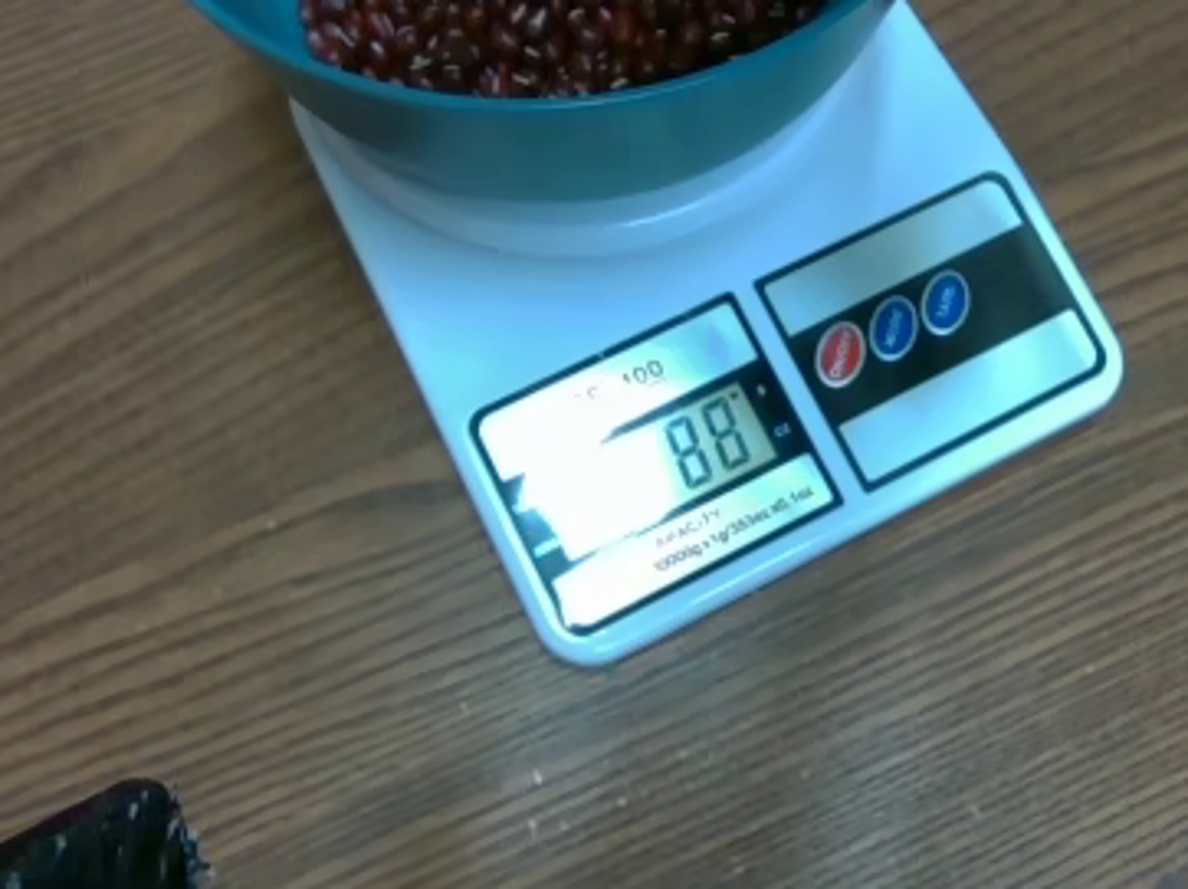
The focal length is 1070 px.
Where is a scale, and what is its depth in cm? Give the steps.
Pixel: (743, 352)
Endpoints: (428, 397), (986, 118)
Size in pixels = sqrt((986 - 428)^2 + (397 - 118)^2) = 624 px
Real size: about 15.1 cm
Distance from the camera = focal length * real size / size in pixels = 1070 * 15.1 / 624 = 25.9 cm
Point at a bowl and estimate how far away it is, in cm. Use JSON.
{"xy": [618, 142], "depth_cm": 18.9}
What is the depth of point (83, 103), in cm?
28.8
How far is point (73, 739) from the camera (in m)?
0.241
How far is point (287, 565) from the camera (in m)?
0.252
